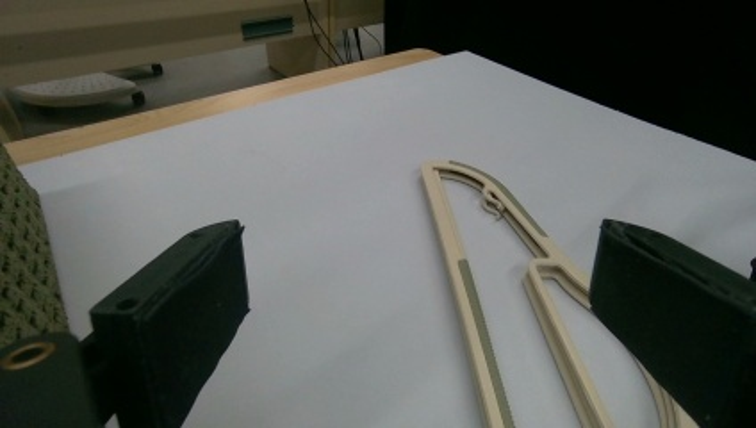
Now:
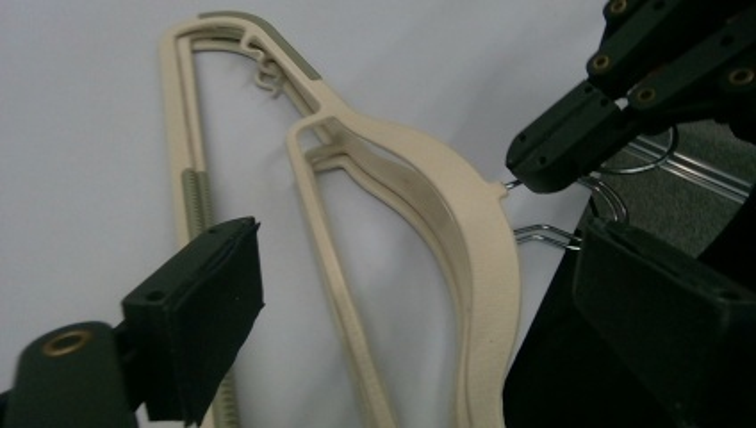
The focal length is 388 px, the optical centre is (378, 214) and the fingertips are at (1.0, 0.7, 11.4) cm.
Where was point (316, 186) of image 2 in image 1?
[554, 306]
